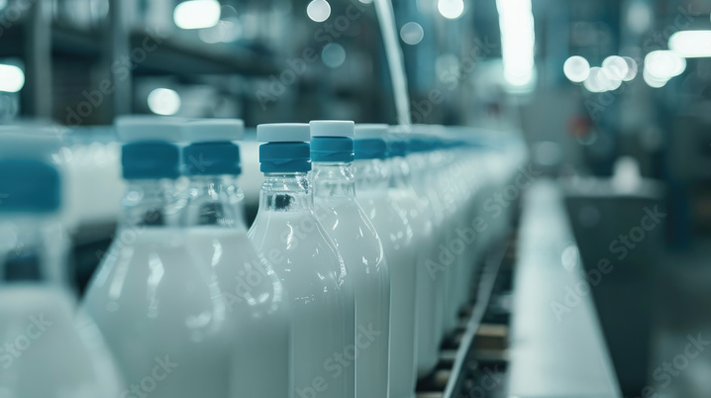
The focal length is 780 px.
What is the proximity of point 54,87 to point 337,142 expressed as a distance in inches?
270

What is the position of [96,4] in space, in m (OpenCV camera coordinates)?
(-1.47, -1.10, 4.45)

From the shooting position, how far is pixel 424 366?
1.02m

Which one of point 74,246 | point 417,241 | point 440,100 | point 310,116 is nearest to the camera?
point 417,241

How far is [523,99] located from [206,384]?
1169 cm

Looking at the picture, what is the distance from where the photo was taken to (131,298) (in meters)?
0.46

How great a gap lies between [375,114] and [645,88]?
633cm

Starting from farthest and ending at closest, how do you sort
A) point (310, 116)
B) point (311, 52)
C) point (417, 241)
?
point (311, 52), point (310, 116), point (417, 241)

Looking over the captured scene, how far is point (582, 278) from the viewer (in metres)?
2.05

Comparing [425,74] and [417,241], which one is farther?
[425,74]

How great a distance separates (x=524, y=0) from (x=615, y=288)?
2.42 metres

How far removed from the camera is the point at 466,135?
2012 millimetres

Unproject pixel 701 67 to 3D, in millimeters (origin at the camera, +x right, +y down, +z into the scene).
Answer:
(6452, -2446, 14384)

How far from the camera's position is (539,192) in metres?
5.23

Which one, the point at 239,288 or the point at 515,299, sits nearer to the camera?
the point at 239,288

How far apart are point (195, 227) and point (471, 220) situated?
116cm

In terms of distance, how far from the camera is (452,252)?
4.10 ft

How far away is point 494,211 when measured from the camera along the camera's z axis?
2.32 metres

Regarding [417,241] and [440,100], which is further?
[440,100]

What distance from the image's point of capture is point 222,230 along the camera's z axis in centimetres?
52

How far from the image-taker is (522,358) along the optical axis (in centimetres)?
144

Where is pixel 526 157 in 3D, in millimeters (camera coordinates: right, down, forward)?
(1624, -391, 7368)

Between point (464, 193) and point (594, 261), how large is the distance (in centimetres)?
338
